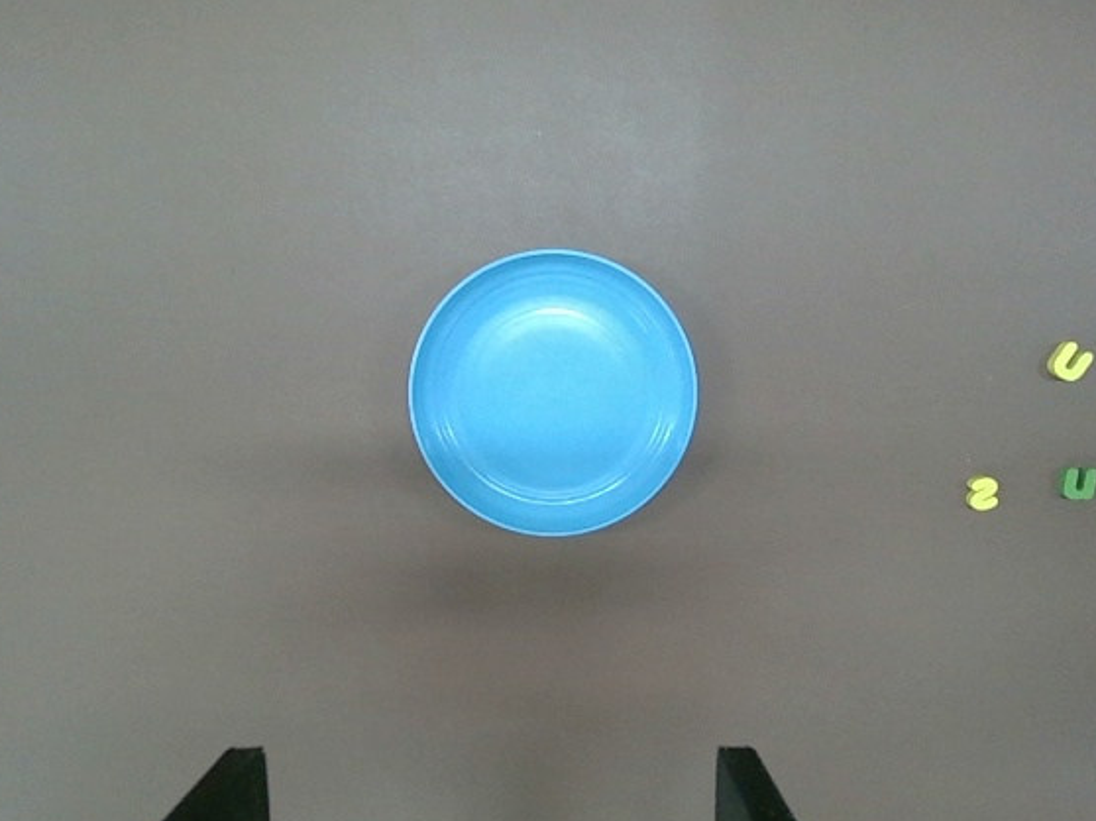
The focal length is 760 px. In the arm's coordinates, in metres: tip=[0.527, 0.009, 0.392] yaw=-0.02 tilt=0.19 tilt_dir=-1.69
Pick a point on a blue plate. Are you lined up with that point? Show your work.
Blue plate: pixel (554, 389)
Where the gripper would land: (536, 415)
Gap right in the picture ≈ 0.014 m
Gap up in the picture ≈ 0.018 m
Picture right, in the arm's axes = (cos(yaw), sin(yaw)) = (cos(-0.02), sin(-0.02)) = (1.000, -0.020)
Picture up, in the arm's axes = (-sin(yaw), cos(yaw)) = (0.020, 1.000)
Move = gap right × picture right + gap up × picture up = 0.014 × (1.000, -0.020) + 0.018 × (0.020, 1.000) = (0.014, 0.018) m
Goal = tip + move = (0.527, 0.009) + (0.014, 0.018) = (0.541, 0.027) m
Distance to move = √(0.014² + 0.018²) = 0.023 m
Lined up (within 0.02 m)? 0.023 ≥ 0.02, so no
